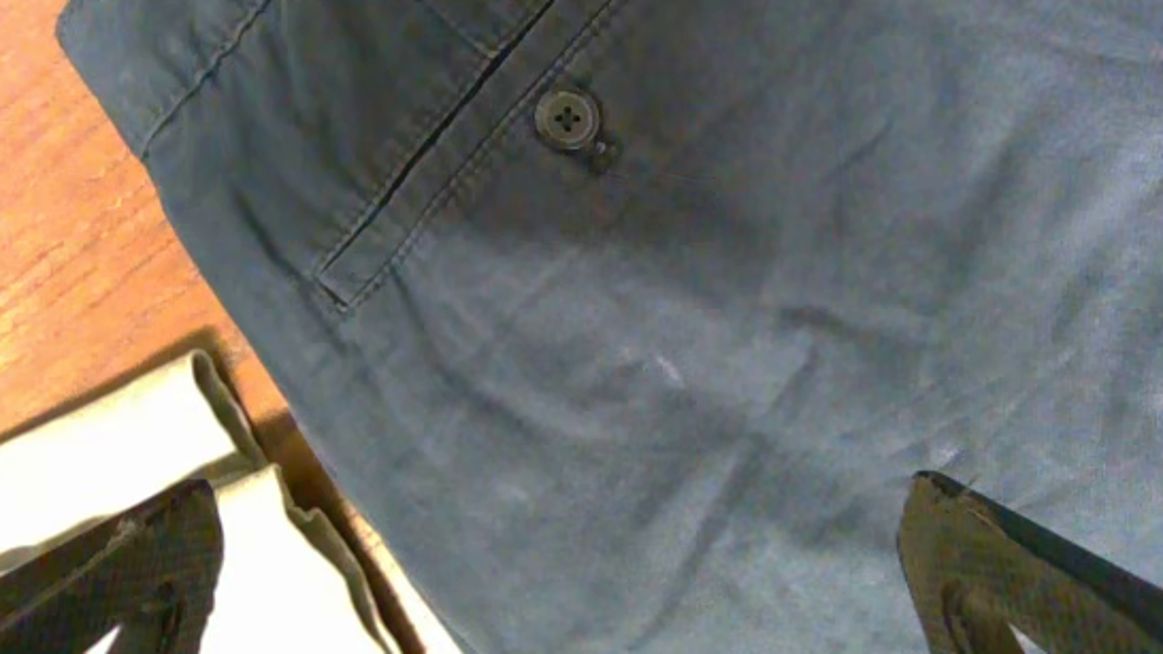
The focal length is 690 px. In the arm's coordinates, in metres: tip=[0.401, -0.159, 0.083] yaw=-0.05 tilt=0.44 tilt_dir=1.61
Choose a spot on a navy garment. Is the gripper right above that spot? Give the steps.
Navy garment: at (633, 365)
Where the gripper would land: (567, 428)
Offset right in the picture ≈ 0.015 m
Offset up in the picture ≈ 0.016 m
Picture right, in the arm's axes = (cos(yaw), sin(yaw)) = (cos(-0.05), sin(-0.05)) = (0.999, -0.050)
Picture up, in the arm's axes = (-sin(yaw), cos(yaw)) = (0.050, 0.999)
Move = offset right × picture right + offset up × picture up = 0.015 × (0.999, -0.050) + 0.016 × (0.050, 0.999) = (0.016, 0.015) m
Goal = tip + move = (0.401, -0.159) + (0.016, 0.015) = (0.417, -0.144) m
Distance to move = √(0.016² + 0.015²) = 0.022 m
Lined up (within 0.02 m)? 0.022 ≥ 0.02, so no
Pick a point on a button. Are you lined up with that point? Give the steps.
Button: at (567, 109)
Where the gripper would land: (567, 428)
Offset right in the picture ≈ -0.001 m
Offset up in the picture ≈ 0.077 m
Picture right, in the arm's axes = (cos(yaw), sin(yaw)) = (cos(-0.05), sin(-0.05)) = (0.999, -0.050)
Picture up, in the arm's axes = (-sin(yaw), cos(yaw)) = (0.050, 0.999)
Move = offset right × picture right + offset up × picture up = -0.001 × (0.999, -0.050) + 0.077 × (0.050, 0.999) = (0.003, 0.077) m
Goal = tip + move = (0.401, -0.159) + (0.003, 0.077) = (0.404, -0.082) m
Distance to move = √(0.003² + 0.077²) = 0.077 m
Lined up (within 0.02 m)? 0.077 ≥ 0.02, so no
